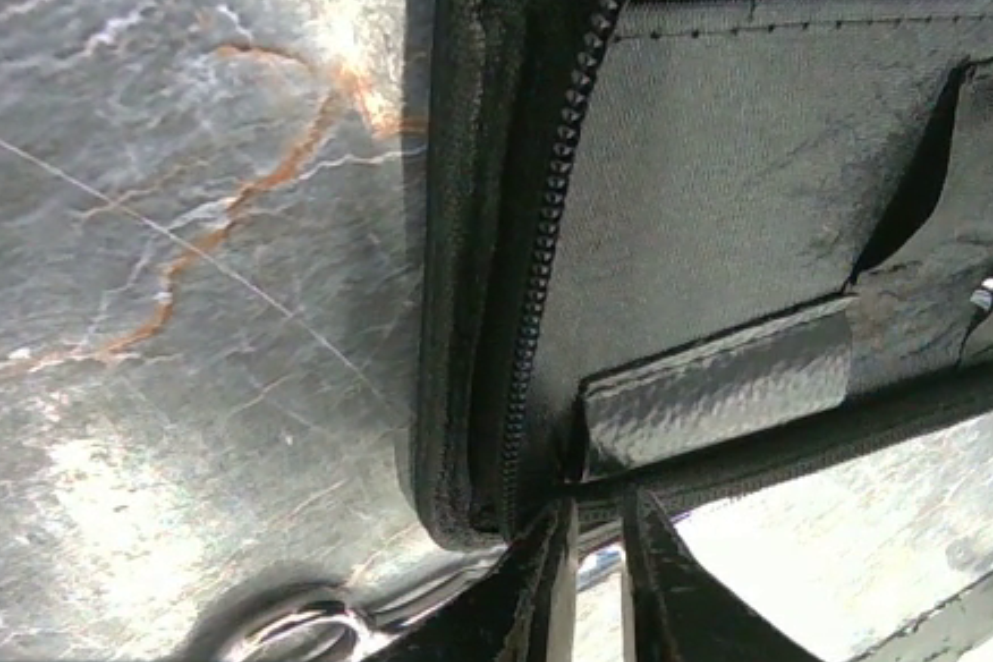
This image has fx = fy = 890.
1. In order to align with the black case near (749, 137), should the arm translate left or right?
Right
